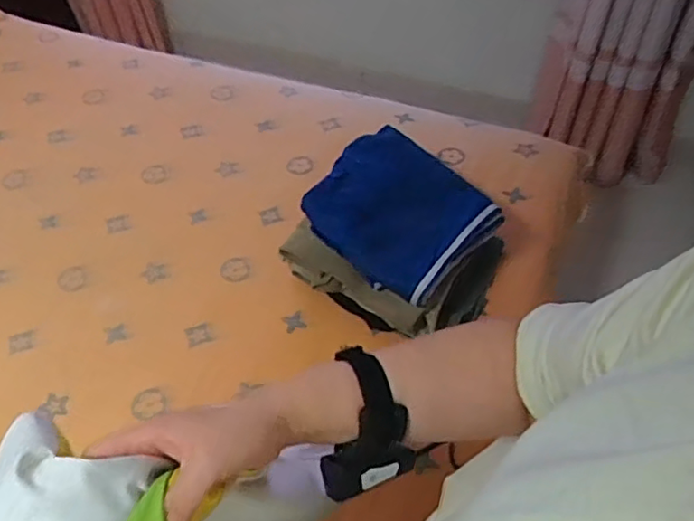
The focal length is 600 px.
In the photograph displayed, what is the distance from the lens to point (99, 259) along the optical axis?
1171 mm

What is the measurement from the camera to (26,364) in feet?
3.381

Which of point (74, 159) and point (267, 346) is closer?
point (267, 346)

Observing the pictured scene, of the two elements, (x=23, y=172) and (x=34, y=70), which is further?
(x=34, y=70)

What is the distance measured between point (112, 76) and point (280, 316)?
83.8 centimetres

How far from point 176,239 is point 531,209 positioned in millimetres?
699

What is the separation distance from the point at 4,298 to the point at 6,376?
6.99 inches

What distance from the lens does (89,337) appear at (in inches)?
41.35

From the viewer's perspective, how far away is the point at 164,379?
1.008 metres

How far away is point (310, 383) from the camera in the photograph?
16.64 inches

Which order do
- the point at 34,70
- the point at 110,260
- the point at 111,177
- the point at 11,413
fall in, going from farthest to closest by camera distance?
the point at 34,70 > the point at 111,177 > the point at 110,260 > the point at 11,413

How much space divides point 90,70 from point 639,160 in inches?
60.46

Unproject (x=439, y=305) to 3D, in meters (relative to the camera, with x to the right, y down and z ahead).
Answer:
(0.147, 0.071, 0.955)

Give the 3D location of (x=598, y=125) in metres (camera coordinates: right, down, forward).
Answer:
(0.688, -0.370, 1.647)

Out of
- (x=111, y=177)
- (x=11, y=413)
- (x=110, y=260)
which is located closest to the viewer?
(x=11, y=413)

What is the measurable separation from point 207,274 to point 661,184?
134.5cm

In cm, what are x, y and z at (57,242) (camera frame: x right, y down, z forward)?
(-57.5, -3.5, 119.4)

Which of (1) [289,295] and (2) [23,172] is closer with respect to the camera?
(1) [289,295]

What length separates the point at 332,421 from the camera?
1.364ft

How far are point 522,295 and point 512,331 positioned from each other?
0.685 metres

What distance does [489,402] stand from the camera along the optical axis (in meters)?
0.436

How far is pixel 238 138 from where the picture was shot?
1.339 meters

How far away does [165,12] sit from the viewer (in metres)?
2.189
